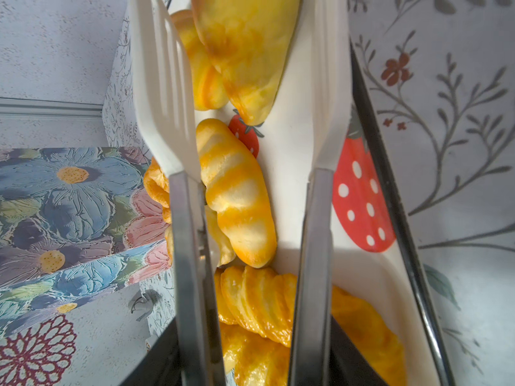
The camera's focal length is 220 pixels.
> Project the fingertip-to-croissant at column 231, row 174 vector onto the approach axis: how long is it?
a: 89 millimetres
b: 157 millimetres
a: 89 millimetres
> Looking at this frame, should the TCP go left to align with the croissant at column 231, row 174?
a: No
b: Yes
b: Yes
> Work out how far left or right the strawberry-print tray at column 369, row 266 is from the claw.
a: 70 millimetres to the right
b: 70 millimetres to the left
a: 70 millimetres to the right
> Tell me whether the croissant at column 231, row 174 is above or below the gripper axis in the wrist view, and how far.
a: 22 millimetres up
b: 22 millimetres down
a: 22 millimetres up
